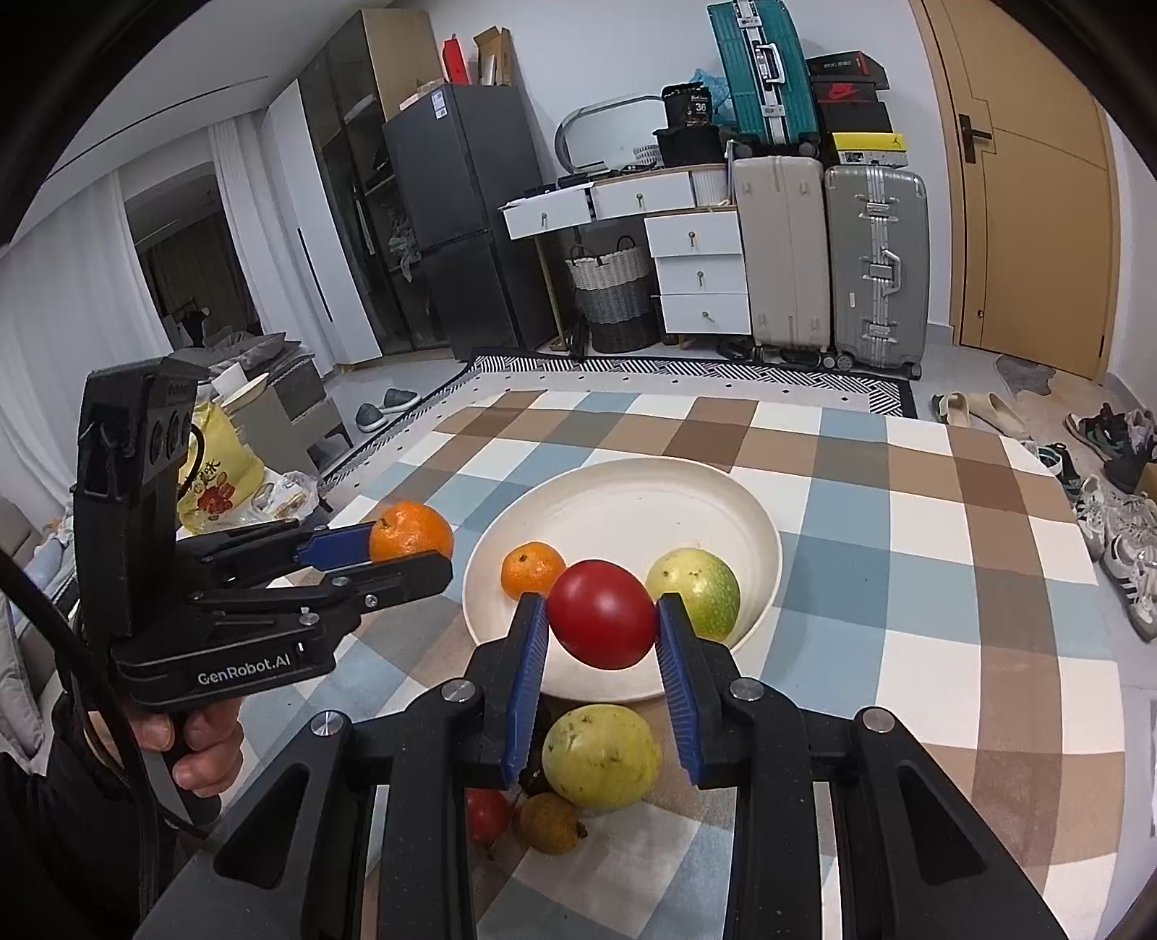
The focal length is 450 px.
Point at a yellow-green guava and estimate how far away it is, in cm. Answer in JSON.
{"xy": [696, 590], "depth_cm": 20.5}
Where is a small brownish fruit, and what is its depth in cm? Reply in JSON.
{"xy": [552, 823], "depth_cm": 14.8}
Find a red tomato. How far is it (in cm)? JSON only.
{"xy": [602, 614], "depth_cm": 10.9}
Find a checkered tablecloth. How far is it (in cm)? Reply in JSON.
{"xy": [903, 521], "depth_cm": 26.2}
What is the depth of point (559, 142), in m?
1.69
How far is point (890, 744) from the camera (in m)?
0.06
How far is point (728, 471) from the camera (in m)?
0.35
